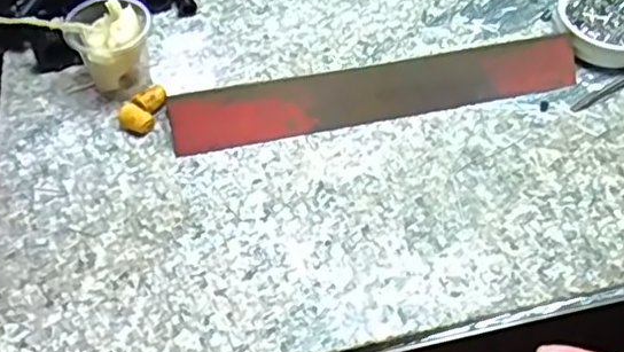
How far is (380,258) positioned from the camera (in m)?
0.37

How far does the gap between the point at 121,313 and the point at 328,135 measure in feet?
0.52

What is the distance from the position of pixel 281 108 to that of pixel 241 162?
0.04 metres

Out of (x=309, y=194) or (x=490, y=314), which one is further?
(x=309, y=194)

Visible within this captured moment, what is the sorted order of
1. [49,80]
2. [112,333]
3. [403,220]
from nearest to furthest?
1. [112,333]
2. [403,220]
3. [49,80]

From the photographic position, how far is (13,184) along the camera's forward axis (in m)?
0.41

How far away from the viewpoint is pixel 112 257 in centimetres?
37.3

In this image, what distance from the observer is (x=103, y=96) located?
0.45 metres

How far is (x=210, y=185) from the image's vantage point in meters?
0.40

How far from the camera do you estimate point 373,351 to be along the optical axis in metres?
0.34

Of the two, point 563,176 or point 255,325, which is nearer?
point 255,325

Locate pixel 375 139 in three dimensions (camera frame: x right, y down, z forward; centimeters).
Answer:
(3.9, -2.3, 42.3)

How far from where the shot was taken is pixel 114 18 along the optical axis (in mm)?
420

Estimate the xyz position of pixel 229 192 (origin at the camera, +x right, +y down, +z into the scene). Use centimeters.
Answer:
(-4.7, 0.9, 40.0)

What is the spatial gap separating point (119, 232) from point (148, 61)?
0.13 m

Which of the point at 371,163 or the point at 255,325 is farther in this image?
the point at 371,163

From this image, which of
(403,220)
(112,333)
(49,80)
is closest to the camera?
(112,333)

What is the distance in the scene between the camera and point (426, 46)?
479 millimetres

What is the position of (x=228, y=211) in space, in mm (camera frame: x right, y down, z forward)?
(-46, 20, 390)

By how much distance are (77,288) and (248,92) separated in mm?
145

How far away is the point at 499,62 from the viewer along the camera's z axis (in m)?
0.44

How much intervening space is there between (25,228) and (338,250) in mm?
171

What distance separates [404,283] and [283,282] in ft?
0.21
